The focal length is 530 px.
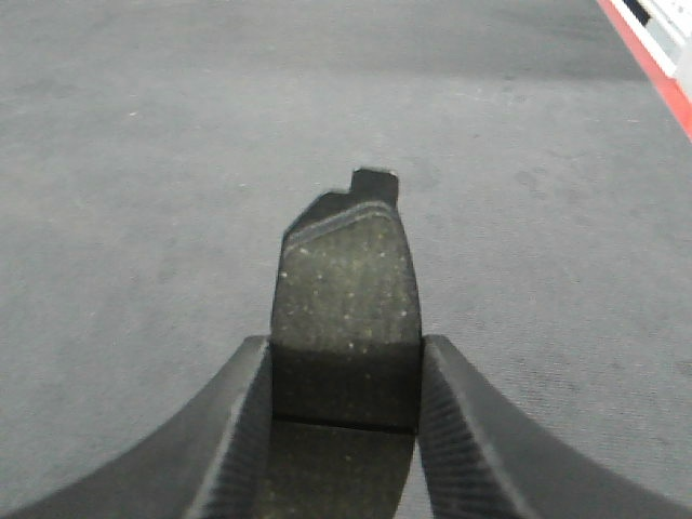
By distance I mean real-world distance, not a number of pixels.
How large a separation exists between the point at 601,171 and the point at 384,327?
0.478m

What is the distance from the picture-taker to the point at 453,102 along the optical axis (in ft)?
2.037

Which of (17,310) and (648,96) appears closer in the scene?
(17,310)

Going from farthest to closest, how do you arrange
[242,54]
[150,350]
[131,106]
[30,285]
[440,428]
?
[242,54] → [131,106] → [30,285] → [150,350] → [440,428]

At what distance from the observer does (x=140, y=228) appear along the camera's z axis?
0.453 metres

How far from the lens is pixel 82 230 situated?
1.479 feet

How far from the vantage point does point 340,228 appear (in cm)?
13.1

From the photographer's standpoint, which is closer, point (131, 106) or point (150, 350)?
point (150, 350)

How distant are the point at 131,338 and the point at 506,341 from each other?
0.862 ft

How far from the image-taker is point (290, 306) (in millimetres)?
125

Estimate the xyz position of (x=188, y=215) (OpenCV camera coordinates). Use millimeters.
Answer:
(-137, -23, 467)

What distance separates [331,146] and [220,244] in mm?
172

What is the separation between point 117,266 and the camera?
16.64 inches

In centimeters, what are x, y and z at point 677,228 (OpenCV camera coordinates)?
(28.6, -1.2, 46.5)

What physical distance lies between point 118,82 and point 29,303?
1.097 feet

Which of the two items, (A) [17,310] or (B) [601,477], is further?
(A) [17,310]

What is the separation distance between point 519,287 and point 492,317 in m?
0.040

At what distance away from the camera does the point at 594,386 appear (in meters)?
0.352

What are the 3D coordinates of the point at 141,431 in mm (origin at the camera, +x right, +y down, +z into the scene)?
(-124, 115, 326)

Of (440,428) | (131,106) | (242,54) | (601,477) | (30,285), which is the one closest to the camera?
(601,477)

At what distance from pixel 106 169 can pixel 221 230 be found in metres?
0.148

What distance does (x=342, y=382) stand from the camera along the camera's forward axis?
0.394 feet

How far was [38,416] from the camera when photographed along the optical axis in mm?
332
